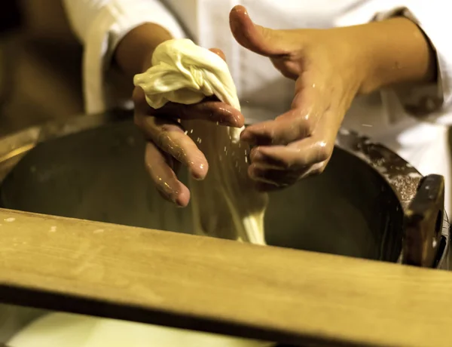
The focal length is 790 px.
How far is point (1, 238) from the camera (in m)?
0.898
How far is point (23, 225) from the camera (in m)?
0.913
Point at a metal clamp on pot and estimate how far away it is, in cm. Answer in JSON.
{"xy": [425, 224], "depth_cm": 85.1}
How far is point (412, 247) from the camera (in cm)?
86.6
